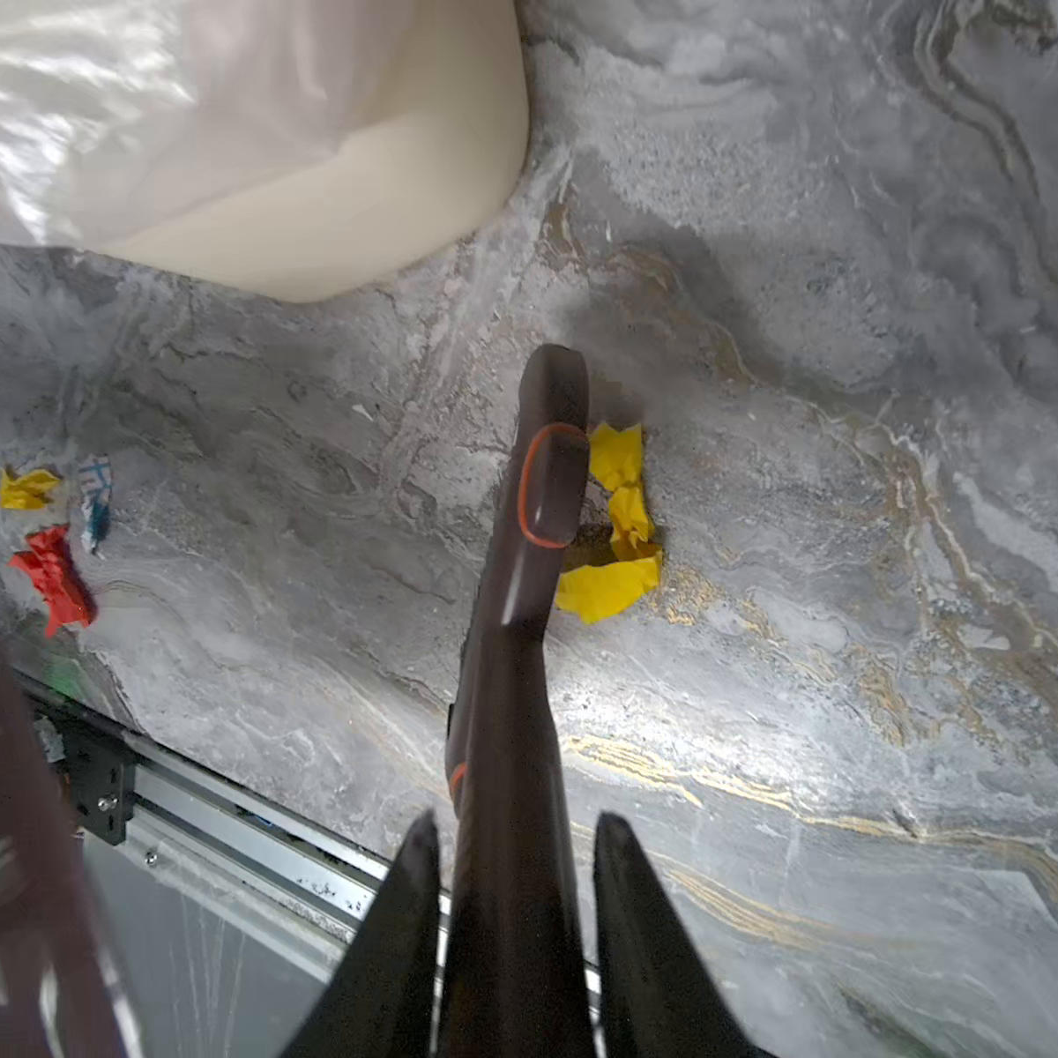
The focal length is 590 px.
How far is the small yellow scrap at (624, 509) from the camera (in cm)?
25.6
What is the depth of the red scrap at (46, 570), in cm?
46.6
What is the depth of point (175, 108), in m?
0.139
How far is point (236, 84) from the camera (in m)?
0.141
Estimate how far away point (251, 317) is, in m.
0.368
